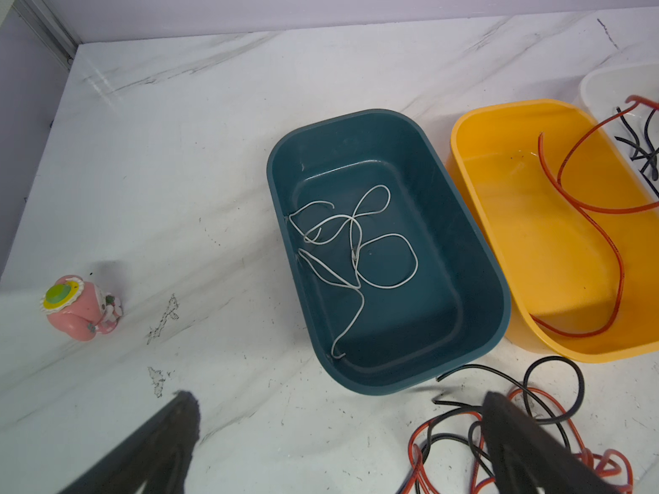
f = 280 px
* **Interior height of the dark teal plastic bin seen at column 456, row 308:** 6 centimeters
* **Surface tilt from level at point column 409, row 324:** 1 degree
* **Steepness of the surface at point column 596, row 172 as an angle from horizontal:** 85 degrees
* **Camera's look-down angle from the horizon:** 67 degrees
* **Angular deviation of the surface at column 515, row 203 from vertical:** 88 degrees
